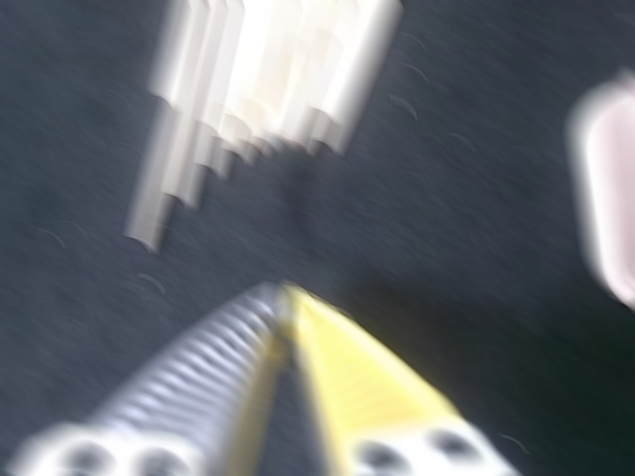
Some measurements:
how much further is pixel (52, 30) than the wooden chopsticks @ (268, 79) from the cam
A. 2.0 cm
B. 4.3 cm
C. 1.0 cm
B
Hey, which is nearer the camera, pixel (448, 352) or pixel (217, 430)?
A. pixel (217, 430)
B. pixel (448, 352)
A
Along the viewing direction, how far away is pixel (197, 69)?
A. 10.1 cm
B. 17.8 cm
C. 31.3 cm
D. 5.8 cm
B
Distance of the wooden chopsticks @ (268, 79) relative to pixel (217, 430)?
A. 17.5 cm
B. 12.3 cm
B
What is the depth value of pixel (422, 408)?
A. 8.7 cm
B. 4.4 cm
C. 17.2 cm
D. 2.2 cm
A
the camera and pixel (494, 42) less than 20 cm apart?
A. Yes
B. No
A
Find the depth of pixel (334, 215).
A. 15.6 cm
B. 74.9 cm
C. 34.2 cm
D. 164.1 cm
A
